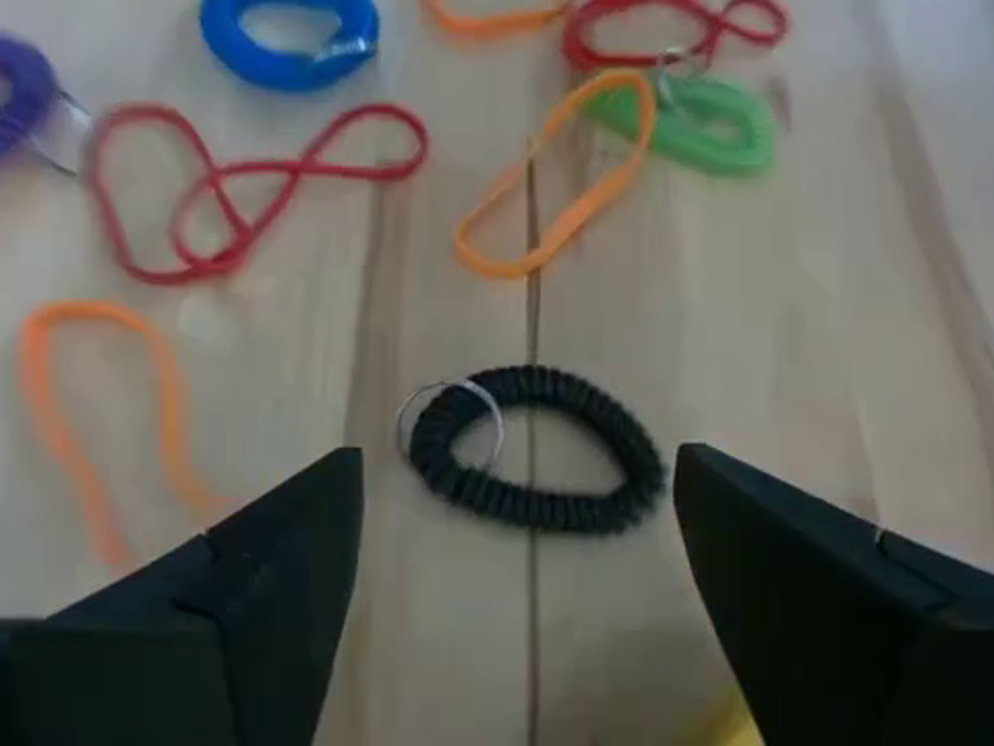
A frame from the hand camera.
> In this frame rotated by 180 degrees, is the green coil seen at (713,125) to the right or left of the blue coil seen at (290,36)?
left
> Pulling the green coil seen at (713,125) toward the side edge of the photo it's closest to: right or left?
right
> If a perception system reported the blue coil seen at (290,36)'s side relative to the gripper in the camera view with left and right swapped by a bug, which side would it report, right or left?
right
